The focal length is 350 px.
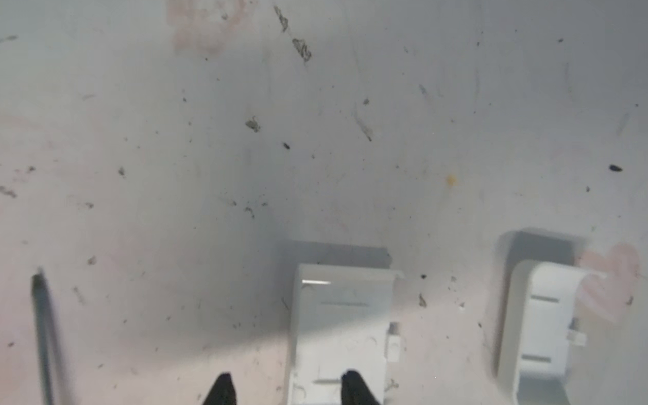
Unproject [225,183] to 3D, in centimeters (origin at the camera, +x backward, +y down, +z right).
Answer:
(-12.0, -0.6, -3.5)

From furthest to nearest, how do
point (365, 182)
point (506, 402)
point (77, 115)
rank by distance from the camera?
point (506, 402) → point (365, 182) → point (77, 115)

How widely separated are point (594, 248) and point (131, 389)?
0.193m

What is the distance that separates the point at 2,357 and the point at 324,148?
125 millimetres

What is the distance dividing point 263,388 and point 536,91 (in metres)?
0.157

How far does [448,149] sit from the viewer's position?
14.6 centimetres

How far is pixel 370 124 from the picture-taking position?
0.136m

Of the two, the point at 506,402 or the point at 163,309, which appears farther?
the point at 506,402

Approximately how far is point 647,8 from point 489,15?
82 millimetres

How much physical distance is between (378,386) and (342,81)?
10.9cm

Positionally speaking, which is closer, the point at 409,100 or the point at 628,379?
the point at 409,100

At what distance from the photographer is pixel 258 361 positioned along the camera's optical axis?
125 mm

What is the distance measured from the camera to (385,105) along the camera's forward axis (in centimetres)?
13.8

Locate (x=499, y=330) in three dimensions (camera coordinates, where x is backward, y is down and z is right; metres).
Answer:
(-0.154, 0.049, 0.070)

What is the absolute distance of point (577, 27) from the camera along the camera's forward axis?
0.163 m

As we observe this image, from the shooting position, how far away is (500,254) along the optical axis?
154mm

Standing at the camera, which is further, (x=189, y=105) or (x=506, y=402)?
(x=506, y=402)

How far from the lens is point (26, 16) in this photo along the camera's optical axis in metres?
0.101

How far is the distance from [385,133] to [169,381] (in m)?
0.115

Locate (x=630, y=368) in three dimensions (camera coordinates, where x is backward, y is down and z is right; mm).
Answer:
(-175, 69, 135)

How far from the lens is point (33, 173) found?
0.335ft

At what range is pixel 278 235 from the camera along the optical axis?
0.415 feet

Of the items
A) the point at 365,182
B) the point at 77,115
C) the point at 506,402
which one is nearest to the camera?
the point at 77,115
